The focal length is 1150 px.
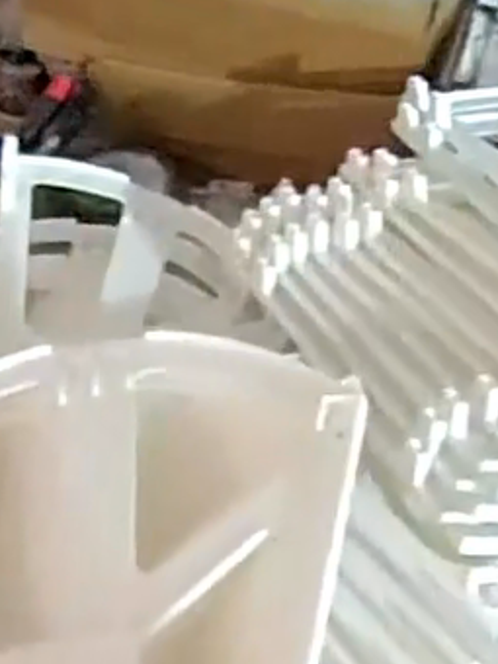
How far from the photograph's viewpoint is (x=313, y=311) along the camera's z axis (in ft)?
2.027

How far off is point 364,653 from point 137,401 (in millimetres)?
142

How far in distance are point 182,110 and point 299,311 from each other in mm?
311

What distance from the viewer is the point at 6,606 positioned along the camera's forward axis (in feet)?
1.381

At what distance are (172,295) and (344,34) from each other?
0.238 m

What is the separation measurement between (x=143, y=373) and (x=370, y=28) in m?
0.420

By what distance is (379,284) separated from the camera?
0.615 meters

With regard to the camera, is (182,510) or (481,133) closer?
(182,510)

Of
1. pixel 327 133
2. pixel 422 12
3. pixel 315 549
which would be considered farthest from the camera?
pixel 327 133

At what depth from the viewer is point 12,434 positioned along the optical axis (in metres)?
0.484

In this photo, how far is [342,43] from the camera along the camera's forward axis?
2.717 ft

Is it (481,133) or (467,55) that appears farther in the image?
(467,55)

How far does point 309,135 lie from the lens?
2.907 ft

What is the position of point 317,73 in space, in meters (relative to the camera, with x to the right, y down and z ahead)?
(0.052, -0.196, 0.867)

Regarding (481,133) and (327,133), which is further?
(327,133)

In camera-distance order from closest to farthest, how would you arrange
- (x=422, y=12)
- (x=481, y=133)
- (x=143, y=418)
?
(x=143, y=418) < (x=481, y=133) < (x=422, y=12)

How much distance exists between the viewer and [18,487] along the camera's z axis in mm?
462

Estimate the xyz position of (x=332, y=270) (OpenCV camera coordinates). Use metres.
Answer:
(0.046, -0.034, 0.627)

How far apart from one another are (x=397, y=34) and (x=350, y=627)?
1.539 ft

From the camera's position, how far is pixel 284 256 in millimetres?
637

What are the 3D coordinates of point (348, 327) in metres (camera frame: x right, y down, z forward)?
(0.052, -0.003, 0.606)

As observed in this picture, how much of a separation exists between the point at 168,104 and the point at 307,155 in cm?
11.4

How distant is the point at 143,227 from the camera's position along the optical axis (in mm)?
741
